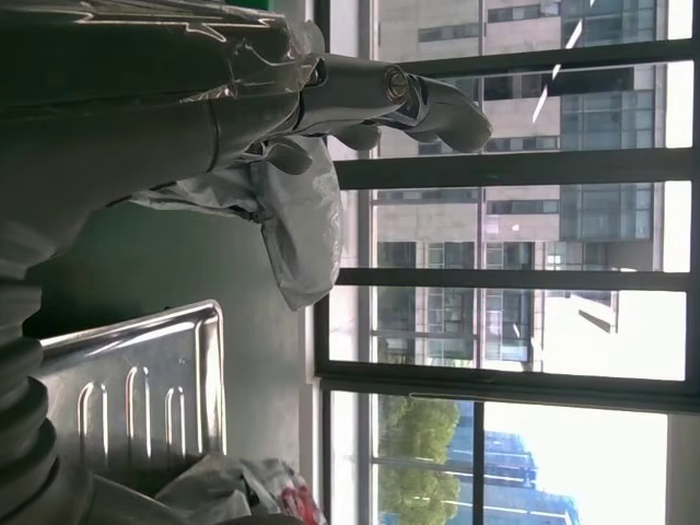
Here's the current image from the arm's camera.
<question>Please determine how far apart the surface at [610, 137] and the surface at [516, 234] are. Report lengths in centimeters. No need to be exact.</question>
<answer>73 cm or so.</answer>
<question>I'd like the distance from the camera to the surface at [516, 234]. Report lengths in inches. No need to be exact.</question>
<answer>I'd estimate 110 in.</answer>
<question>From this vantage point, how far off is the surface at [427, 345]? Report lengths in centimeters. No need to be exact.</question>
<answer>Maybe 299 cm.</answer>
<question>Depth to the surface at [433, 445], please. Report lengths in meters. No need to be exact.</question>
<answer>It's roughly 3.04 m from the lens.</answer>
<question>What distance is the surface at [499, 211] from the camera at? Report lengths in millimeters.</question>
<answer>The depth is 2836 mm.</answer>
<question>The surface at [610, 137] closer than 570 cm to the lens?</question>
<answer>Yes.</answer>
